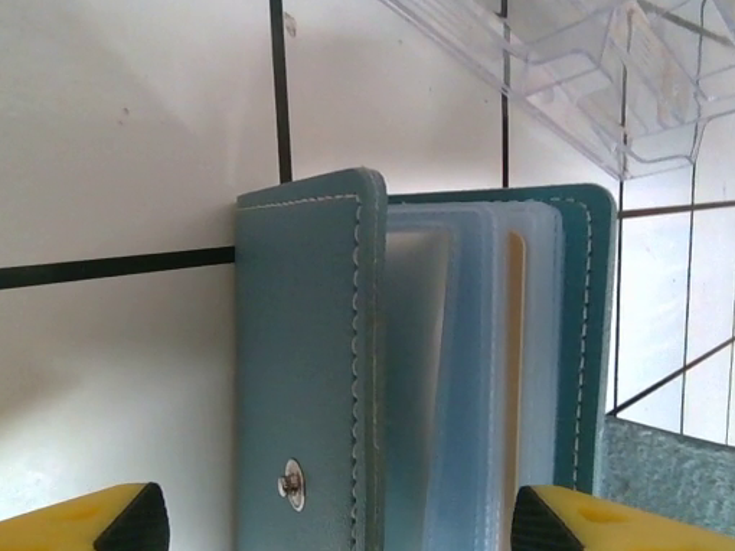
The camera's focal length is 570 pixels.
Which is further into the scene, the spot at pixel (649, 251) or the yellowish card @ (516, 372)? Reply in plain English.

The spot at pixel (649, 251) is the more distant one.

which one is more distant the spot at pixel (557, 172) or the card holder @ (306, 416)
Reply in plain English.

That's the spot at pixel (557, 172).

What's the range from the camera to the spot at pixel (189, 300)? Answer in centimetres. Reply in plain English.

12.9 centimetres, roughly.

